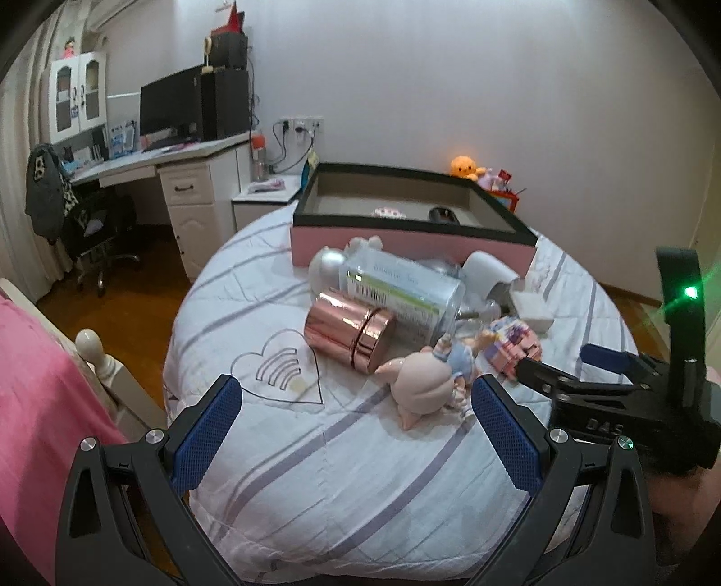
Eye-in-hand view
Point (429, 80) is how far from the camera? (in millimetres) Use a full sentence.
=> The camera sees point (429, 80) at a depth of 1055 mm.
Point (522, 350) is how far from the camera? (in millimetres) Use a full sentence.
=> The camera sees point (522, 350) at a depth of 187 mm.
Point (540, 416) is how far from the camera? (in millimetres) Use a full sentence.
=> The camera sees point (540, 416) at a depth of 159 mm.
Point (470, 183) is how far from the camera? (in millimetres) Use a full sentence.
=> The camera sees point (470, 183) at a depth of 444 mm.
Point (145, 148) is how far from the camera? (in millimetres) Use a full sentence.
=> The camera sees point (145, 148) at a depth of 1193 mm.
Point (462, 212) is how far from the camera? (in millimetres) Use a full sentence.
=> The camera sees point (462, 212) at a depth of 450 mm.
